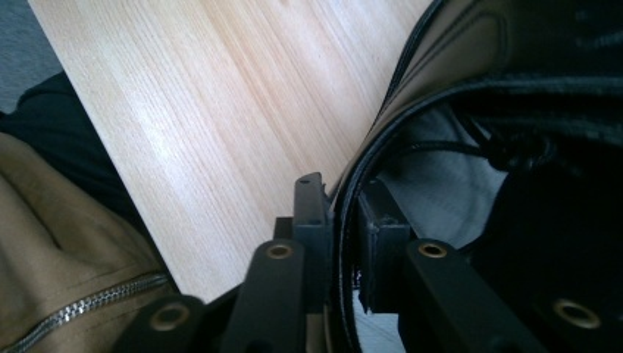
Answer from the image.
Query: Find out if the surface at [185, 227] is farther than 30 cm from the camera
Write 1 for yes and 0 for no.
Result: 0
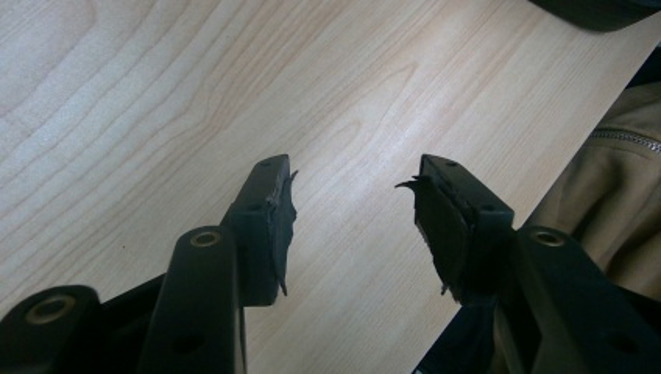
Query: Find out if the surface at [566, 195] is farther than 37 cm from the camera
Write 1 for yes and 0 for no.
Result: 0
